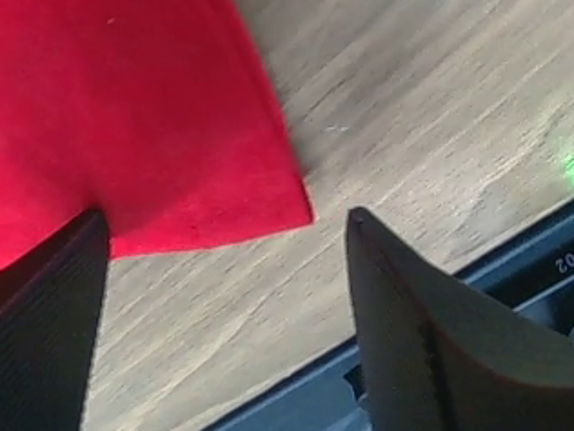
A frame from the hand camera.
Relative to the camera, the spot at pixel (311, 4) sits at a depth of 118mm.
Looking through the camera, the black rail at (518, 239) is about 198mm away.
Relative to the camera, the spot at pixel (387, 168) sits at a depth of 159mm.
In this image, the depth of the spot at pixel (384, 186) is roughly 165mm.
The actual distance between the spot at pixel (387, 168) and the black rail at (518, 239) is close to 59mm.
The distance from the camera to the spot at pixel (504, 122) comes out to 156mm.
The spot at pixel (298, 399) appears at a camera distance of 251mm.
